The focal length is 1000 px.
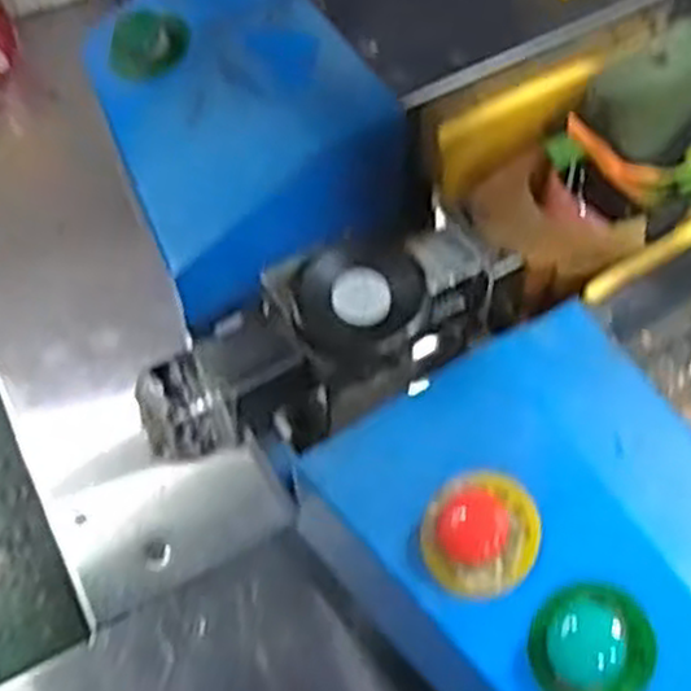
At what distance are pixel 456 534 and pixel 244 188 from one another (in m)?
0.25

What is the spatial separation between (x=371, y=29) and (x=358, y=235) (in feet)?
0.45

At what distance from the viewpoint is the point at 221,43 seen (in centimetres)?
66.0

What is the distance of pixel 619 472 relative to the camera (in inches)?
19.19

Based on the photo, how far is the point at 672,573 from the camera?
46.4cm

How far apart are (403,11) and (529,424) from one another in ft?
1.04

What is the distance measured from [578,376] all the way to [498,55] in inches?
9.73

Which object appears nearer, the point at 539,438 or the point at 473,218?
the point at 539,438

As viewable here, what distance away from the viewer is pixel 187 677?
688 mm

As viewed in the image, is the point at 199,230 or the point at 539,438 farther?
the point at 199,230

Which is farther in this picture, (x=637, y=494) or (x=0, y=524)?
(x=0, y=524)

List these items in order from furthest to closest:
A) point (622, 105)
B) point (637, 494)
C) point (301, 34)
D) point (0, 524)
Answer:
point (0, 524) > point (301, 34) > point (622, 105) > point (637, 494)

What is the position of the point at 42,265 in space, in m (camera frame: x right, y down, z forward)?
(-0.247, -0.067, 0.857)

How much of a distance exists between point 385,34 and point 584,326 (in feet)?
0.83

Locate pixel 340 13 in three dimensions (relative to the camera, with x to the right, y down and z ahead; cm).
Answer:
(-0.3, -22.2, 66.7)

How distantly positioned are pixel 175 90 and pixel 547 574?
386mm

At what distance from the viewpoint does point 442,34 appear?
65.0 cm

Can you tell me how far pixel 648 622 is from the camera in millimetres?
453

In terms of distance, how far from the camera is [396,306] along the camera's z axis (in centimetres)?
51.7

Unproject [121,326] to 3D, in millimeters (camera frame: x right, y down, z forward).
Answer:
(-178, -16, 832)

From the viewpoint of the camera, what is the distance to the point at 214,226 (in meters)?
0.61

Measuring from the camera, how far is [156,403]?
54.1 centimetres

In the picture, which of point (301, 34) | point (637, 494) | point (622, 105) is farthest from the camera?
point (301, 34)
